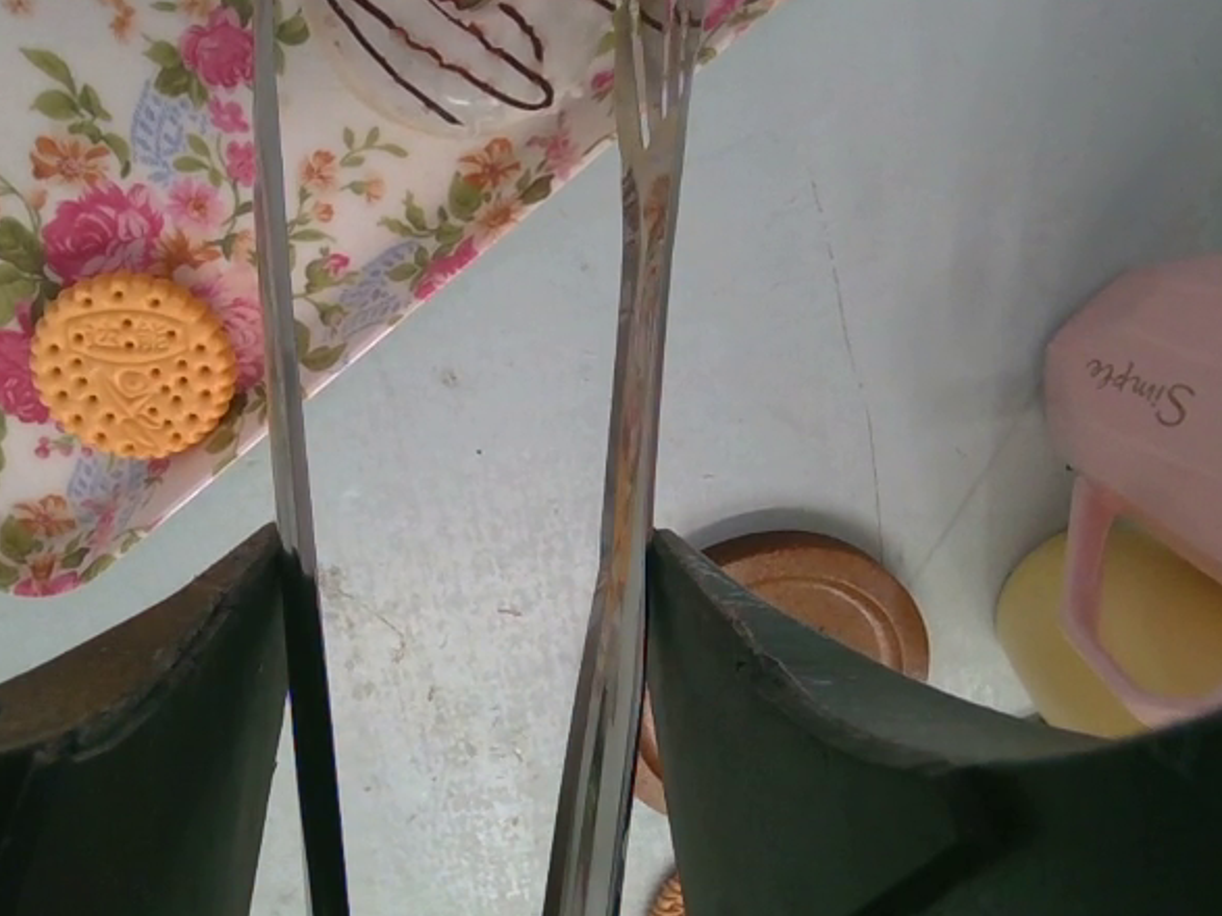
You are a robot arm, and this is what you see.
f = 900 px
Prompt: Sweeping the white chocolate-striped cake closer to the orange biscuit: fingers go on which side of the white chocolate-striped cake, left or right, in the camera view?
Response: right

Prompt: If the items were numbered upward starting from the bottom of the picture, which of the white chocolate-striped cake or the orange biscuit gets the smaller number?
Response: the orange biscuit

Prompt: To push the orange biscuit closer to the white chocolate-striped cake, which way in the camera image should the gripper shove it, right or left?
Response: right

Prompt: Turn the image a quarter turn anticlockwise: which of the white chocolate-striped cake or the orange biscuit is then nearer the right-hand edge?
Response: the orange biscuit

